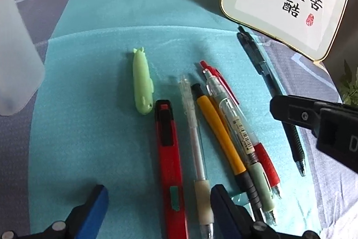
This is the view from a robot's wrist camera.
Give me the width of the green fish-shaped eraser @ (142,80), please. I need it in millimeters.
15
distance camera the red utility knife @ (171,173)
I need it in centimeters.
12.5
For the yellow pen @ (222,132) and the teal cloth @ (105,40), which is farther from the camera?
teal cloth
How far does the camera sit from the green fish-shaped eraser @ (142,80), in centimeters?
14.3
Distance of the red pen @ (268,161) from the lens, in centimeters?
13.4
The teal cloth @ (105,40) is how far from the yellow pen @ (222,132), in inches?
5.7
